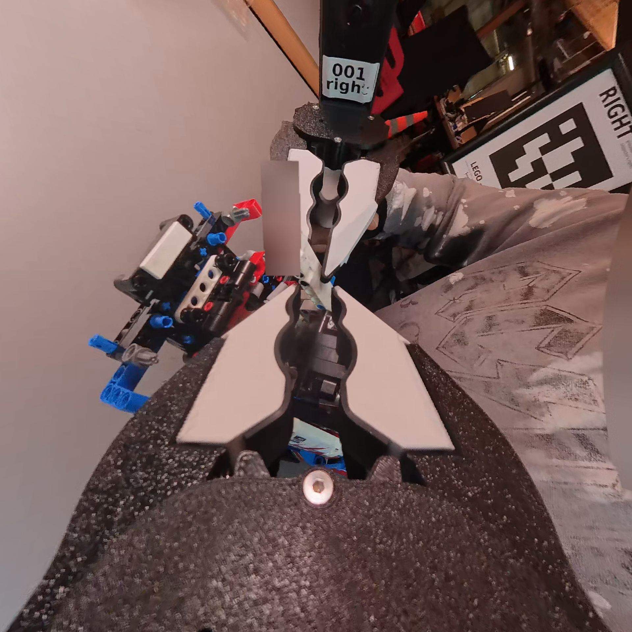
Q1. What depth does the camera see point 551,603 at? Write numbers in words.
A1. thirty-nine millimetres

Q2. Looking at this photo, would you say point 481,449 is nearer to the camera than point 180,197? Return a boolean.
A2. true

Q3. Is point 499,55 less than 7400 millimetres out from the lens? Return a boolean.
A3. true

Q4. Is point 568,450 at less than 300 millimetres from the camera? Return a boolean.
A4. true

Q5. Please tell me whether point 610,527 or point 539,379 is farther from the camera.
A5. point 539,379

